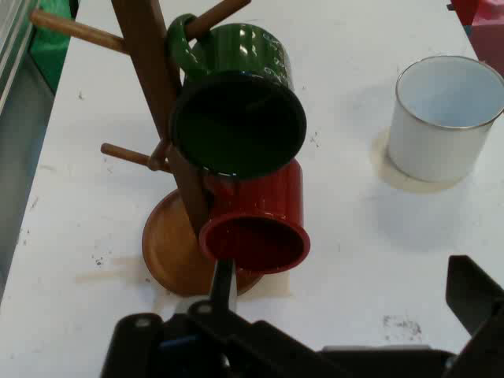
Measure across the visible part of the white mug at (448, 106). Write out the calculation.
True size ≈ 13.6 cm
Endpoints: (439, 180), (455, 55)
Size in the image = √((455 − 439)² + (180 − 55)²) = 126 px
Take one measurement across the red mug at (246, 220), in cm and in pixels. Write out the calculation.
True size ≈ 8.6 cm
Endpoints: (204, 225), (302, 214)
Size in the image = √((302 − 204)² + (225 − 214)²) = 99 px
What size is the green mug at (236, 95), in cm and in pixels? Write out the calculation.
True size ≈ 10.7 cm
Endpoints: (233, 23), (240, 179)
Size in the image = √((240 − 233)² + (179 − 23)²) = 156 px
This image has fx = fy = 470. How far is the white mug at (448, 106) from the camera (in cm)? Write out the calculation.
Depth = focal length × true size / size in the image = 470 × 13.6 / 126 = 50.7 cm
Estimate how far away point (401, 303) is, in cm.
46.9
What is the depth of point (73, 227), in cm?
55.5
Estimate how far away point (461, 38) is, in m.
0.678
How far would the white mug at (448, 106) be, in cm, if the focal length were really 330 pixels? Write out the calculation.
Depth = focal length × true size / size in the image = 330 × 13.6 / 126 = 35.6 cm
